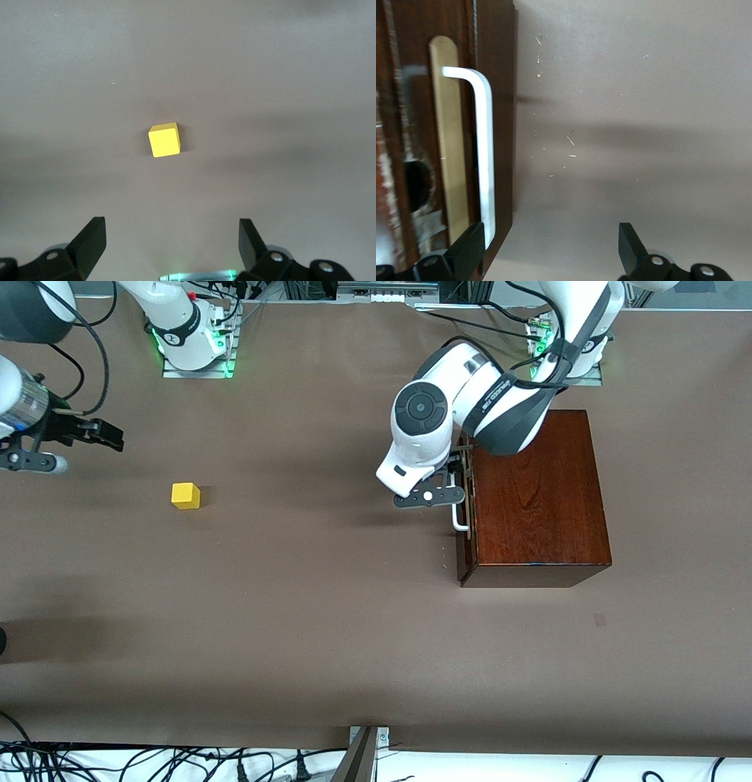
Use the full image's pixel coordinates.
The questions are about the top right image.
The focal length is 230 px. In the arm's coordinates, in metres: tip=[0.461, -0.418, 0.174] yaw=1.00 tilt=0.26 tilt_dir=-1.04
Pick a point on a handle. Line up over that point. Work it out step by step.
Handle: at (484, 152)
Going straight down, the gripper lands at: (573, 145)
Gap right in the picture ≈ -0.058 m
Gap up in the picture ≈ 0.047 m, ignoring height (the point only appears below the landing spot because of the viewpoint)
Picture right, in the arm's axes = (cos(yaw), sin(yaw)) = (cos(1.00), sin(1.00)) = (0.540, 0.841)
Picture up, in the arm's axes = (-sin(yaw), cos(yaw)) = (-0.841, 0.540)
Move = gap right × picture right + gap up × picture up = -0.058 × (0.540, 0.841) + 0.047 × (-0.841, 0.540) = (-0.071, -0.023) m
Goal = tip + move = (0.461, -0.418) + (-0.071, -0.023) = (0.390, -0.441) m
Distance to move = √((-0.071)² + (-0.023)²) = 0.075 m
Lined up before the move (within 0.02 m)? 0.075 ≥ 0.02, so no
